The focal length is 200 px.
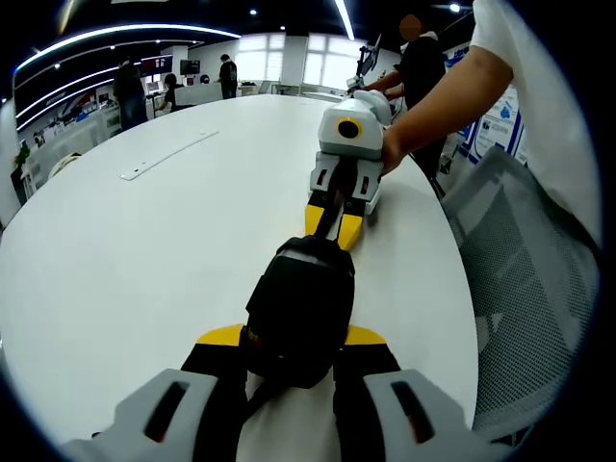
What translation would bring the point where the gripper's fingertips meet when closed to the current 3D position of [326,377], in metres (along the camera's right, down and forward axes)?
(0.016, 0.045, 0.003)

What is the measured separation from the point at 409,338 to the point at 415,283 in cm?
6.7

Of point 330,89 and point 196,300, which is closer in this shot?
point 196,300

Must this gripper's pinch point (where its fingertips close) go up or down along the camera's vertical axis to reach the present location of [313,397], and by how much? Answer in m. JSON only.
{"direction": "down", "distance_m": 0.055}

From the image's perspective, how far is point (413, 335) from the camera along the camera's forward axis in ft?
0.48

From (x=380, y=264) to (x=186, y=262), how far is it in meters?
0.20

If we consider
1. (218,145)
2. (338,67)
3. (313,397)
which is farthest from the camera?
(338,67)

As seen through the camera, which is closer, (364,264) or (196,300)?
(196,300)

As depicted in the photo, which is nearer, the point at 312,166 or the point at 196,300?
the point at 196,300

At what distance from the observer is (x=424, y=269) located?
20.8 cm

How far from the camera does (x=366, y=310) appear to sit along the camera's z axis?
0.539ft

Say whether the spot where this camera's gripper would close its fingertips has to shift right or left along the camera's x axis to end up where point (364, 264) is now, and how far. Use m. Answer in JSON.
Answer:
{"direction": "right", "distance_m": 0.064}

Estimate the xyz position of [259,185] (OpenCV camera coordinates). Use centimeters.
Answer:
(-6.0, -7.2, 29.1)

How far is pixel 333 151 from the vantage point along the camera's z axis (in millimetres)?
234

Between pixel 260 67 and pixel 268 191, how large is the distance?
242.79 inches

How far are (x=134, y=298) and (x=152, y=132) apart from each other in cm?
67.4

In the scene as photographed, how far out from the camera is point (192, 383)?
5.0 cm

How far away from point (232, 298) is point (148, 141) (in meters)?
0.59

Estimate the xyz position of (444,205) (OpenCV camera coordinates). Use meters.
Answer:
(0.299, -0.059, 0.341)

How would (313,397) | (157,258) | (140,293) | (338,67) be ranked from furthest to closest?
(338,67) > (157,258) > (140,293) > (313,397)

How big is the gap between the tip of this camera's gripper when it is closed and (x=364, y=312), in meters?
0.07

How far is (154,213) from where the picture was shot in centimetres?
21.8

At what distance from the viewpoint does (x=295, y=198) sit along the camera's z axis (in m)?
0.28

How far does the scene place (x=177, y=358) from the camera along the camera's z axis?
11.0cm

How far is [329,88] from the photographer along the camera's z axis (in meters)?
4.24

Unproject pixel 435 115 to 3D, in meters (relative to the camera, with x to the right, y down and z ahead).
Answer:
(0.205, -0.179, 0.217)

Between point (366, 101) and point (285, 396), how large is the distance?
0.953 ft
